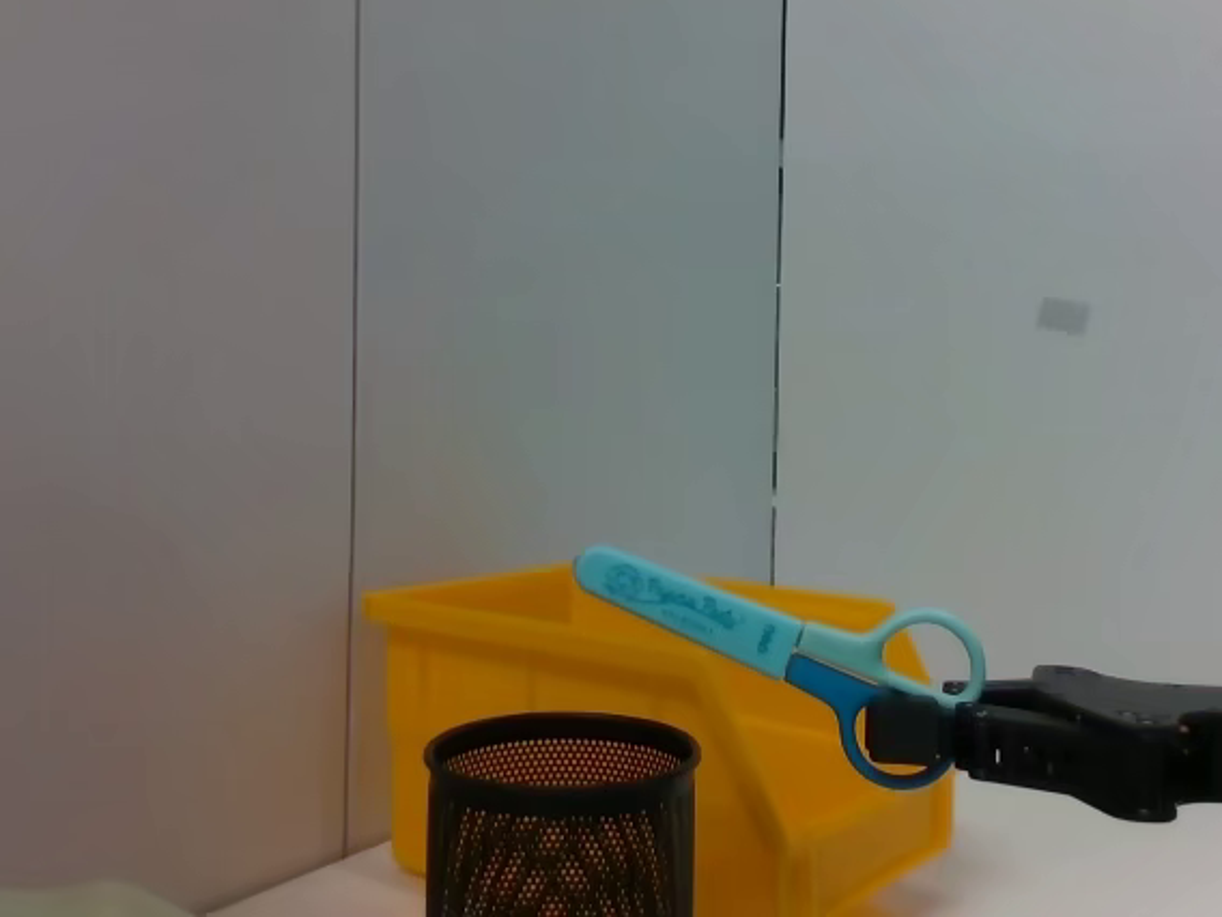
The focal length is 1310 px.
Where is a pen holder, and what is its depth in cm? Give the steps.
Location: (564, 823)
Edges: (427, 814), (693, 814)
Span in pixels = 693 − 427 = 266 px
Actual span ≈ 7.6 cm
Depth = focal length × actual span ÷ span in pixels = 1310 × 7.6 ÷ 266 = 37.4 cm
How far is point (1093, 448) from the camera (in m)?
0.83
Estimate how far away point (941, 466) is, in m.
0.88
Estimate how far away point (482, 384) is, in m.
0.66
